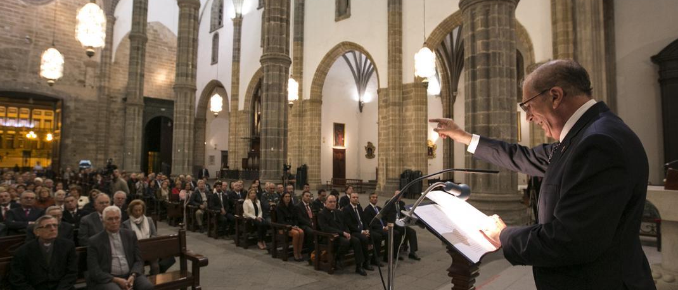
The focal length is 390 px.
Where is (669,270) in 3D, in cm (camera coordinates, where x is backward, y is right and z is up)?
(-419, 353, -134)

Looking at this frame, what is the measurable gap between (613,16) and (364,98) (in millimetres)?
14281

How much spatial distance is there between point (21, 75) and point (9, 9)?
3463 mm

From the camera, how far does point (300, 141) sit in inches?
797

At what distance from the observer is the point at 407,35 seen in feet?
52.1

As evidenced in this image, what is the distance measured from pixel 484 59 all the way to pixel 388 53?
9.58 m

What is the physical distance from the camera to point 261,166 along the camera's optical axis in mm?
11450

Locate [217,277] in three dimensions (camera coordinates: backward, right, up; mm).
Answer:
(-5412, -1680, -1819)

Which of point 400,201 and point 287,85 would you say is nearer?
point 400,201

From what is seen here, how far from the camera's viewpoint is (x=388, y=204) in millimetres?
1843

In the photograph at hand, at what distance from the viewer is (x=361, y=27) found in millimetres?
17475

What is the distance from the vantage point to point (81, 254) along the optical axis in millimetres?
3945

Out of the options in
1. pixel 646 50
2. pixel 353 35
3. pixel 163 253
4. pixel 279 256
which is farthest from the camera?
pixel 353 35

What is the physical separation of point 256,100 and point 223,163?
577 cm

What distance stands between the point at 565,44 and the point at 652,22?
2057 millimetres

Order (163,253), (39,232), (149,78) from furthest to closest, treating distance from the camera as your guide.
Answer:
(149,78)
(163,253)
(39,232)

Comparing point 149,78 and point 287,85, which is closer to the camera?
point 287,85

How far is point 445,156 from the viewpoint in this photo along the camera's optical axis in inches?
782

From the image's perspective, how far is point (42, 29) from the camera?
70.1 ft

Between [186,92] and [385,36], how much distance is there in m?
8.79

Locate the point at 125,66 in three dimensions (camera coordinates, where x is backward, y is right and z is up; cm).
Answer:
(-2464, -1338, 491)

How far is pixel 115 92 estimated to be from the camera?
2406cm
